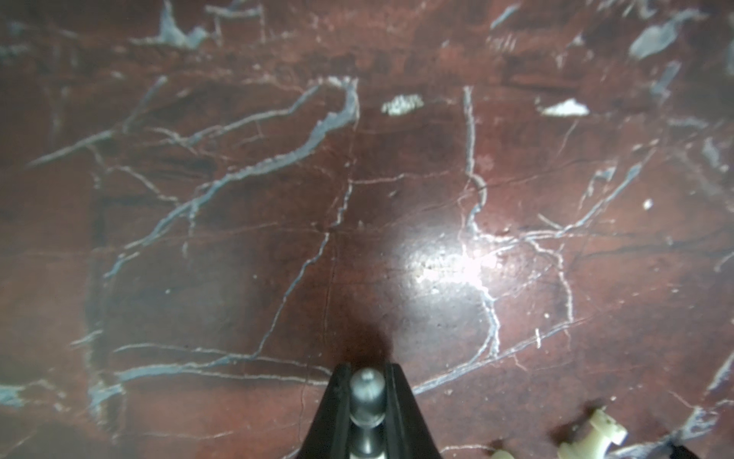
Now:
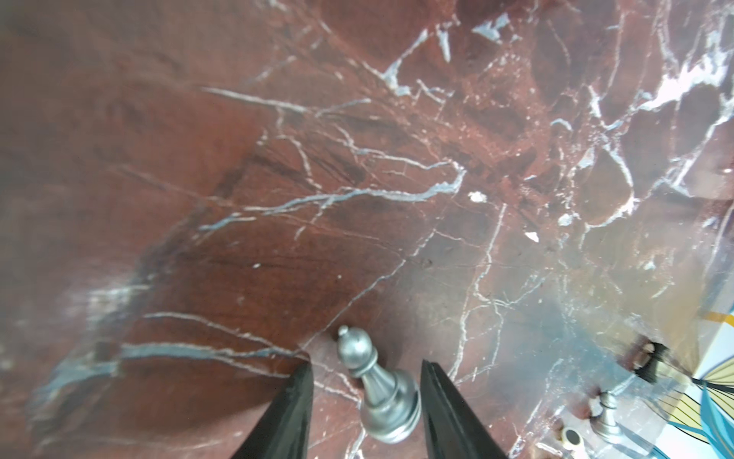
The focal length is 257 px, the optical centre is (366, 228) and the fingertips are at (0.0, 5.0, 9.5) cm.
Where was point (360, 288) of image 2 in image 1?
[287, 281]
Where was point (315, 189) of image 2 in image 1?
[172, 202]
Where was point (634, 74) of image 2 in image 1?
out of view
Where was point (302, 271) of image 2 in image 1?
[212, 283]
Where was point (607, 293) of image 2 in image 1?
out of view
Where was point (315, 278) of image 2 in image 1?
[230, 285]
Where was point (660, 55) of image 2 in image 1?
out of view
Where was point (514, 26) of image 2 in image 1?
out of view
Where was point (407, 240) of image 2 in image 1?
[317, 209]
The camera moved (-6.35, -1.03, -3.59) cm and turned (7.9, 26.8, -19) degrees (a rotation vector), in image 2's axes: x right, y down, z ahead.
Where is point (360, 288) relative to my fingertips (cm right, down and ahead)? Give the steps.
Same point in image 1: (287, 281)
Lens distortion: small
Corrected for the turn = (287, 281) rotated by (-7.9, -26.8, 19) degrees = (85, 279)
Disparity in x = 85 - 360 = -275 px
Pixels from centre = 85 - 366 = -281 px
Depth = (focal length * move right - pixels from centre * move ahead) / disparity = (257 * (-6.35) - (-281) * (-3.59)) / (-275) = (-1631.95 - 1008.79) / (-275) = -2640.74 / (-275) = 9.6 cm
Right of the camera = (x - centre x) * depth / focal length = (360 - 366) * 9.6 / 257 = -0.2 cm
Down from the camera = (y - centre y) * depth / focal length = (288 - 228) * 9.6 / 257 = 2.2 cm
From the fingertips = (right, down, depth) - fingertips = (-0.2, 2.2, 9.6) - (0.0, 5.0, 9.5) = (-0.2, -2.8, 0.1) cm
Is that point where the fingertips would close? no
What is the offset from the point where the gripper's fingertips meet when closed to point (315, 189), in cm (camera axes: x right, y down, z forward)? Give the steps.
Same point in image 1: (172, 202)
Lens distortion: small
Corrected for the turn = (172, 202) rotated by (-7.9, -26.8, 19) degrees = (-100, 97)
Disparity in x = -100 - 315 = -415 px
Pixels from centre = -100 - 366 = -466 px
Depth = (focal length * move right - pixels from centre * move ahead) / disparity = (257 * (-6.35) - (-466) * (-3.59)) / (-415) = (-1631.95 - 1672.94) / (-415) = -3304.89 / (-415) = 8.0 cm
Right of the camera = (x - centre x) * depth / focal length = (315 - 366) * 8.0 / 257 = -1.6 cm
Down from the camera = (y - centre y) * depth / focal length = (189 - 228) * 8.0 / 257 = -1.2 cm
From the fingertips = (right, down, depth) - fingertips = (-1.6, -1.2, 8.0) - (0.0, 5.0, 9.5) = (-1.6, -6.2, -1.5) cm
Is that point where the fingertips would close? no
